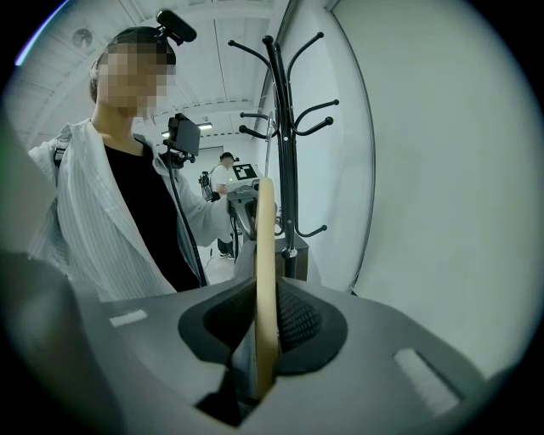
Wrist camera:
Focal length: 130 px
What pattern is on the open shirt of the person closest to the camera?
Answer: Thin vertical stripes
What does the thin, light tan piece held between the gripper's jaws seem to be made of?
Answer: It seems to be made of wood.
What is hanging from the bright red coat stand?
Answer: The coat stand is black, not red.
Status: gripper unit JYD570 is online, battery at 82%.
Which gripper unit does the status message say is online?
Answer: The gripper unit that is online is JYD570.
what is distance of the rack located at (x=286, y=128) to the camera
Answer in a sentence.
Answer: Along the camera's viewing axis, the rack located at (x=286, y=128) is 0.34 m out.
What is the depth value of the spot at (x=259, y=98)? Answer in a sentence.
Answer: The spot at (x=259, y=98) is at a depth of 1.76 m.
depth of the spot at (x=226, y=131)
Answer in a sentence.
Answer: The spot at (x=226, y=131) has a depth from the camera of 3.53 m.
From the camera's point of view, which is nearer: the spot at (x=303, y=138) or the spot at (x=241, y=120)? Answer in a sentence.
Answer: In the depth comparison of the spot at (x=303, y=138) and the spot at (x=241, y=120), the closer one is the spot at (x=303, y=138).
